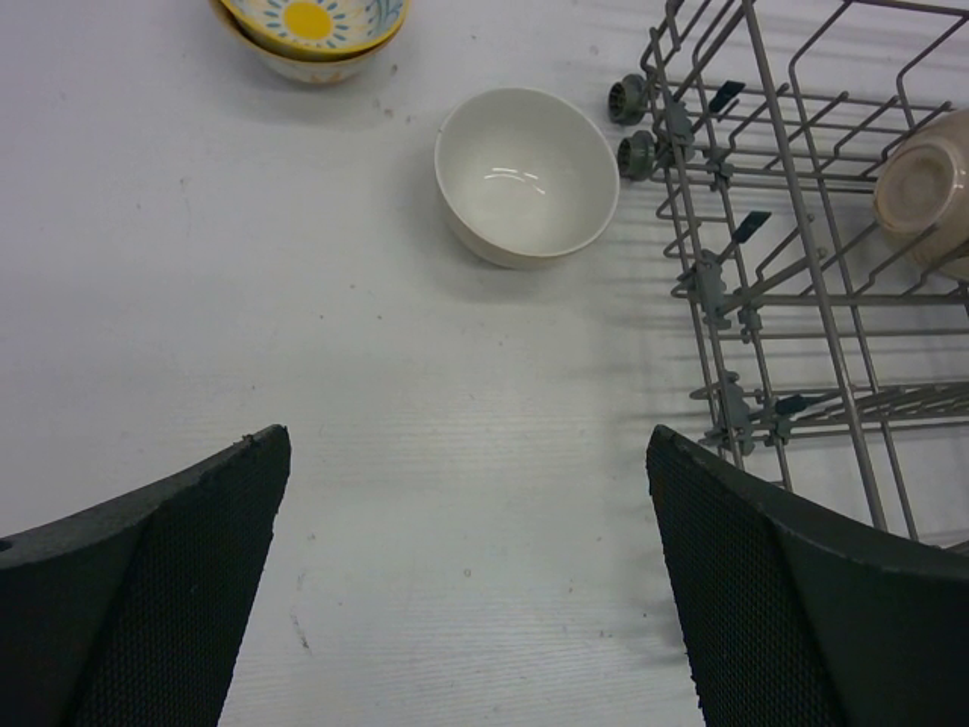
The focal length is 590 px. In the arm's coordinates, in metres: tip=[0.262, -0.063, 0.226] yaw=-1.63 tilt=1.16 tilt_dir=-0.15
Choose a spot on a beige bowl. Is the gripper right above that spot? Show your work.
Beige bowl: at (919, 190)
Where the gripper would land: (397, 517)
Error right in the image ≈ 0.322 m
Error up in the image ≈ 0.207 m
Image right, in the arm's axes = (cos(yaw), sin(yaw)) = (cos(-1.63), sin(-1.63)) = (-0.059, -0.998)
Image up, in the arm's axes = (-sin(yaw), cos(yaw)) = (0.998, -0.059)
Move = error right · image right + error up · image up = 0.322 · (-0.059, -0.998) + 0.207 · (0.998, -0.059) = (0.188, -0.334) m
Goal = tip + move = (0.262, -0.063) + (0.188, -0.334) = (0.450, -0.397) m
Distance to move = √(0.188² + (-0.334)²) = 0.383 m
Lined up (within 0.02 m)? 0.383 ≥ 0.02, so no
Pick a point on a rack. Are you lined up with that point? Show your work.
Rack: at (762, 165)
Where the gripper would land: (397, 517)
Error right in the image ≈ 0.279 m
Error up in the image ≈ 0.281 m
Image right, in the arm's axes = (cos(yaw), sin(yaw)) = (cos(-1.63), sin(-1.63)) = (-0.059, -0.998)
Image up, in the arm's axes = (-sin(yaw), cos(yaw)) = (0.998, -0.059)
Move = error right · image right + error up · image up = 0.279 · (-0.059, -0.998) + 0.281 · (0.998, -0.059) = (0.264, -0.295) m
Goal = tip + move = (0.262, -0.063) + (0.264, -0.295) = (0.526, -0.358) m
Distance to move = √(0.264² + (-0.295)²) = 0.396 m
Lined up (within 0.02 m)? 0.396 ≥ 0.02, so no
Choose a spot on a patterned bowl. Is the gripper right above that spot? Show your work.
Patterned bowl: at (324, 74)
Where the gripper would land: (397, 517)
Error right in the image ≈ -0.063 m
Error up in the image ≈ 0.266 m
Image right, in the arm's axes = (cos(yaw), sin(yaw)) = (cos(-1.63), sin(-1.63)) = (-0.059, -0.998)
Image up, in the arm's axes = (-sin(yaw), cos(yaw)) = (0.998, -0.059)
Move = error right · image right + error up · image up = -0.063 · (-0.059, -0.998) + 0.266 · (0.998, -0.059) = (0.269, 0.047) m
Goal = tip + move = (0.262, -0.063) + (0.269, 0.047) = (0.531, -0.016) m
Distance to move = √(0.269² + 0.047²) = 0.273 m
Lined up (within 0.02 m)? 0.273 ≥ 0.02, so no
